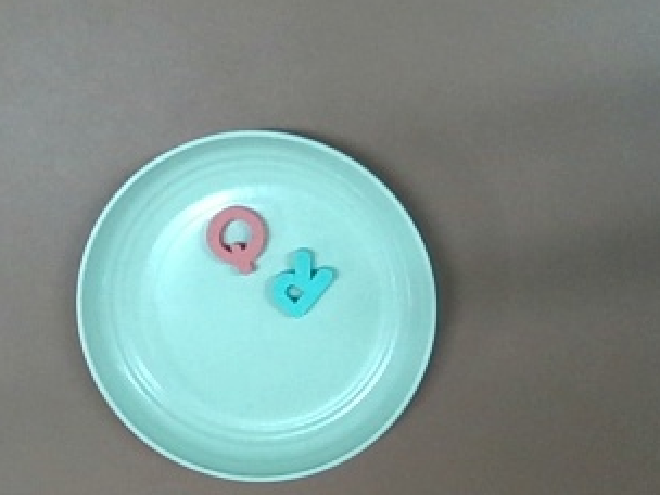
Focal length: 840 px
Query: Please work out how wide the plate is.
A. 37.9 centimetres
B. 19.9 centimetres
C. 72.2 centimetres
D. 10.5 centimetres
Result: B.
